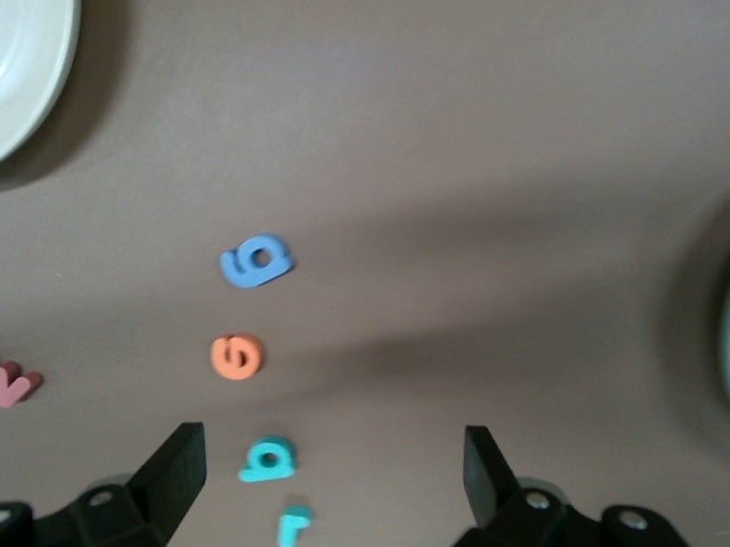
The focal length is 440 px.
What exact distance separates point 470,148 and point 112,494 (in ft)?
0.66

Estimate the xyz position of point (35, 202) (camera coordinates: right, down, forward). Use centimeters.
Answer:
(-17.6, -3.9, 23.2)

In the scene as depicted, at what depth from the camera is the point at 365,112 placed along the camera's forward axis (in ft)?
0.72

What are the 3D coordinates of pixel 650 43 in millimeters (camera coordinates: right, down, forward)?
(136, -111, 210)

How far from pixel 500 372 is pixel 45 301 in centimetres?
25.8

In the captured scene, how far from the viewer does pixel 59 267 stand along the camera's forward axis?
24.0 centimetres

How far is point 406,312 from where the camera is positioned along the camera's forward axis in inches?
9.54

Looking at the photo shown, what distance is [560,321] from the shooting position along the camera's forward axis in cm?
24.1

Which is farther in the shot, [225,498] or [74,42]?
[225,498]

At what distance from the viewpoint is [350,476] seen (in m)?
0.27

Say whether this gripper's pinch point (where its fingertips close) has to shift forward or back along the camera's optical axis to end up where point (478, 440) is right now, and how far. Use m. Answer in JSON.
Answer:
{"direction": "back", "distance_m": 0.030}

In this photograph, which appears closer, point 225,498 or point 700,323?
point 700,323

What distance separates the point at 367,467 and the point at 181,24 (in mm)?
260

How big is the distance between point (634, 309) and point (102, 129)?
296 millimetres

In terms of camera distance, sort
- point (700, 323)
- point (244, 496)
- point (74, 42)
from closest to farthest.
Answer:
point (74, 42) < point (700, 323) < point (244, 496)

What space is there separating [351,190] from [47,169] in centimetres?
16.0

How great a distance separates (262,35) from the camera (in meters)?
0.21

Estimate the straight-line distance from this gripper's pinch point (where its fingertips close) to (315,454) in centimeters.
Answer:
11.2

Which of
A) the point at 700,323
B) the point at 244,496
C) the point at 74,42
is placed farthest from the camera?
the point at 244,496

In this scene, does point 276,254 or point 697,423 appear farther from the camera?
point 697,423

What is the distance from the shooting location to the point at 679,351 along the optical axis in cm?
24.2

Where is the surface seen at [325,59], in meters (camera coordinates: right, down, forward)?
(-0.021, -0.106, 0.215)

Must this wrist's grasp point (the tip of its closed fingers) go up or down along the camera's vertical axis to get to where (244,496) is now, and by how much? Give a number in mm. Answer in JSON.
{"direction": "down", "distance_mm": 77}

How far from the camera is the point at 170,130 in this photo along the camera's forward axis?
0.22 meters

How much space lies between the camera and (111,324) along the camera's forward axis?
0.809ft

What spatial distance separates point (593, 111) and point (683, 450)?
0.662 feet

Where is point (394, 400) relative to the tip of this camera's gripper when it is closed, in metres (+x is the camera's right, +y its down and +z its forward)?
(0.026, 0.012, 0.090)
